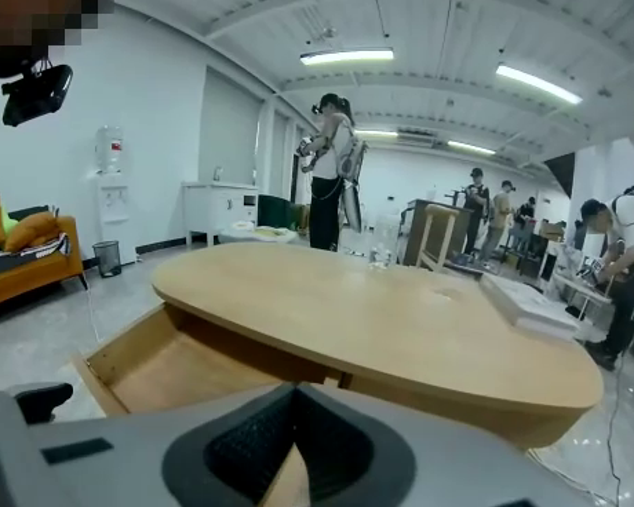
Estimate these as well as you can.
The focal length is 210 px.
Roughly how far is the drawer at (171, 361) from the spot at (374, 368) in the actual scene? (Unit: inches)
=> Somewhere around 12.8 in.
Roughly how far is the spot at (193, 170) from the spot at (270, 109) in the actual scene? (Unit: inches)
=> Somewhere around 90.7 in.
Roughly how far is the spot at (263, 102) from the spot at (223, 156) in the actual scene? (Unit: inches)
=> Somewhere around 63.2 in.
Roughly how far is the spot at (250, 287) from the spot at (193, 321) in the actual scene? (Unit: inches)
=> Somewhere around 6.4 in.
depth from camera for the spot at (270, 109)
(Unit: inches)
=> Estimated at 146.3 in.
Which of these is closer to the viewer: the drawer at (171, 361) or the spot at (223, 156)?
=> It's the drawer at (171, 361).
